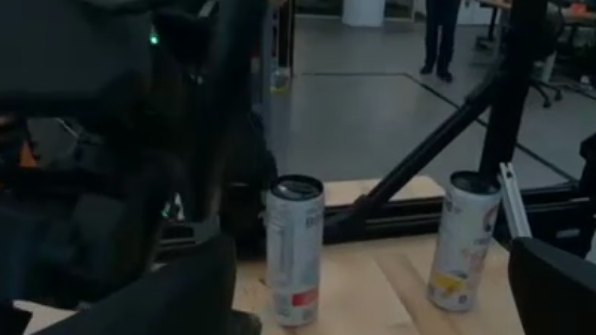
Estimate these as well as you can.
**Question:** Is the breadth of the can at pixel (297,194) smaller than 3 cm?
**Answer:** nope

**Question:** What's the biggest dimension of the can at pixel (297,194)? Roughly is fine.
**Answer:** Best guess, 16 cm.

